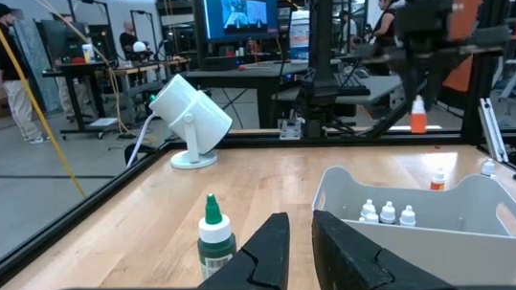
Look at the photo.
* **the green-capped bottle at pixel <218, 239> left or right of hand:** left
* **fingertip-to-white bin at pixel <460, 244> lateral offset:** right 15.7 centimeters
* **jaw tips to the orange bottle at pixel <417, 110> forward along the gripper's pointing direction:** 32.3 centimeters
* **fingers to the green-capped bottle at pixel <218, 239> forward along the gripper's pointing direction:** 13.2 centimeters
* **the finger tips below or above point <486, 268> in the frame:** above
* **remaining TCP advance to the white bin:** 13.3 centimeters
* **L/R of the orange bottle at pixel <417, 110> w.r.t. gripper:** right
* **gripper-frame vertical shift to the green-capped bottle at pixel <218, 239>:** down 9.6 centimeters
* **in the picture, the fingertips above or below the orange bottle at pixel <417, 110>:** below
